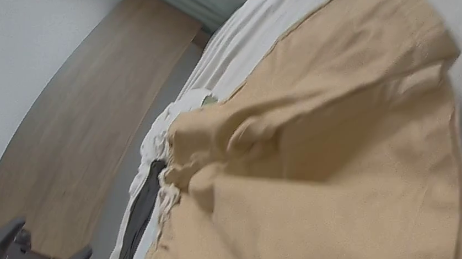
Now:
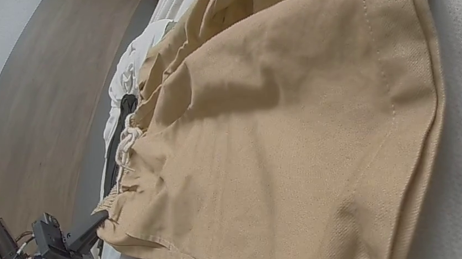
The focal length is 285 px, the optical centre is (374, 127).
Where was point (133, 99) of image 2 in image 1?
[163, 164]
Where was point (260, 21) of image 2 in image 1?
[290, 232]
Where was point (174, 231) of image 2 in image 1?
out of view
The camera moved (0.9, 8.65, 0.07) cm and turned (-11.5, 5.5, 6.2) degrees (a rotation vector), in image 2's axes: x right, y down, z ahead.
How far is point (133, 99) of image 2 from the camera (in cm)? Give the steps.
Match in image 1: (163, 164)
Lens distortion: too large to triangulate
Depth ≈ 47.0 cm
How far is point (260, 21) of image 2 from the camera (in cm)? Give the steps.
Match in image 1: (290, 232)
Lens distortion: too large to triangulate
Depth ≈ 14.0 cm
